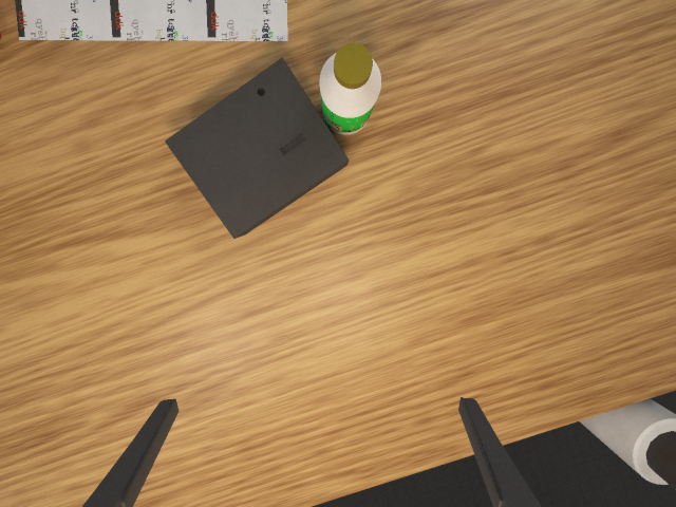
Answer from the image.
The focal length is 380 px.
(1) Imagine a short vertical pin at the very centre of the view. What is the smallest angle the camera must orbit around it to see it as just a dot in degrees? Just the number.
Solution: 7
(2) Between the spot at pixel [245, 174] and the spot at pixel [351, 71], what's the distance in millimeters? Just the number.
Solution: 156
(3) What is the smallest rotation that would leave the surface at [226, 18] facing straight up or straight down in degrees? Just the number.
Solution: 0
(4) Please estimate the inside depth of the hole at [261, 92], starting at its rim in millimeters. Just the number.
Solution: 5
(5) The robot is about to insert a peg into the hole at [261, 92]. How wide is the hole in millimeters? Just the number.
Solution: 8
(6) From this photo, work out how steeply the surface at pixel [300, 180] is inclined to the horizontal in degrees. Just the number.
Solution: 0
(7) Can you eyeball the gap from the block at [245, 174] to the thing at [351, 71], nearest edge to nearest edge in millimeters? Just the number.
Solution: 6
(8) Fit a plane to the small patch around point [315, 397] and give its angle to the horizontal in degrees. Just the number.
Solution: 0
